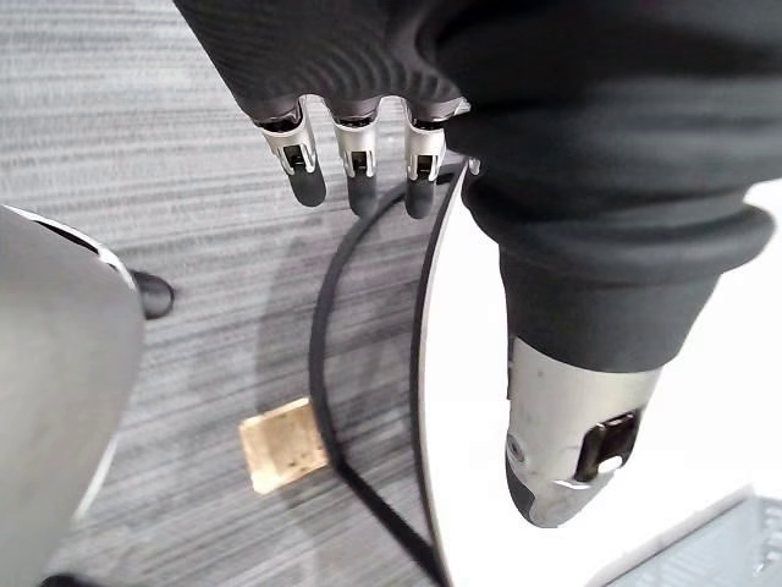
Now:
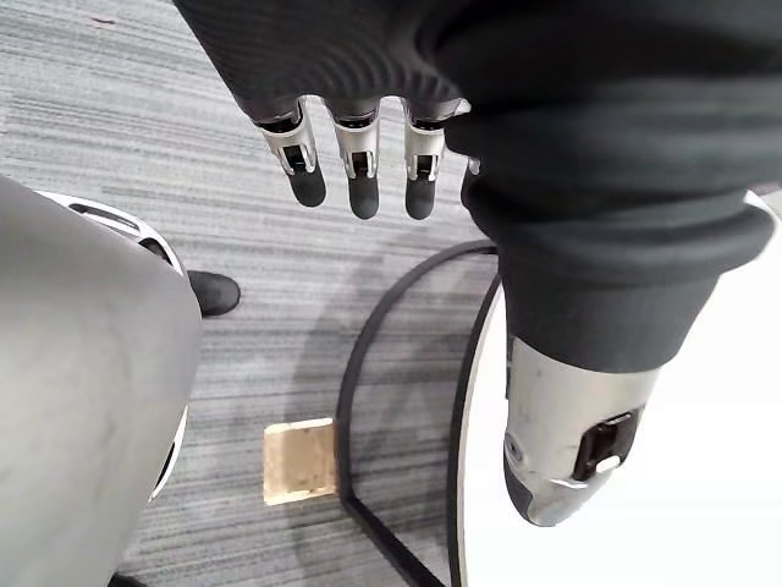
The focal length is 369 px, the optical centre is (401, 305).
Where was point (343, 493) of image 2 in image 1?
[335, 462]
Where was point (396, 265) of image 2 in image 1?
[338, 223]
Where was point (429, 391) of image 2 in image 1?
[401, 344]
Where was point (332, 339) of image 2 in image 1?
[288, 319]
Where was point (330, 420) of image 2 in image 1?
[305, 399]
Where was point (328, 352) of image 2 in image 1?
[286, 334]
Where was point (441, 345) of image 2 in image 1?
[405, 294]
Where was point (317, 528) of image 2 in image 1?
[316, 500]
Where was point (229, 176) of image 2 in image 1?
[114, 163]
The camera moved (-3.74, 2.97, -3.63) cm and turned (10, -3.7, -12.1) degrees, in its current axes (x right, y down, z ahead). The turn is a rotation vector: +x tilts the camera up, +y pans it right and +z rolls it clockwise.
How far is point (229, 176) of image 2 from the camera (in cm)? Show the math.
Same point in image 1: (114, 163)
Lens distortion: small
Without the rotation = (114, 163) rotated by (-10, 3.7, 12.1) degrees = (191, 189)
Parallax in x = 191 - 229 = -38 px
Pixels from centre = 191 - 401 = -210 px
Depth = (focal length · move right - pixels from centre · move ahead) / parallax = (369 · (-3.74) - (-210) · (-3.63)) / (-38) = (-1380.06 - 762.3) / (-38) = -2142.36 / (-38) = 56.4 cm
